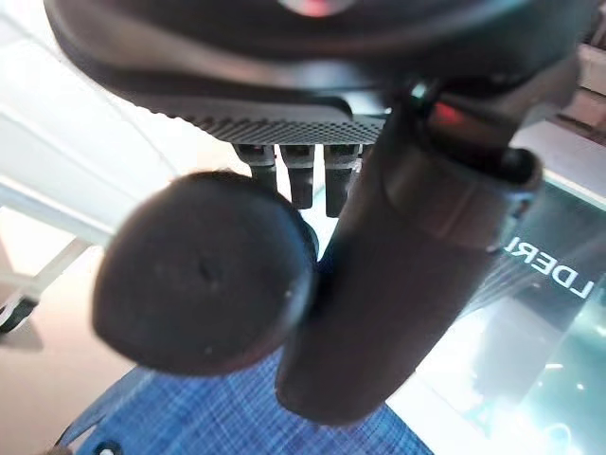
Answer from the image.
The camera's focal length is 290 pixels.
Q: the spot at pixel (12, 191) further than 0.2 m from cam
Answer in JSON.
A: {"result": true}
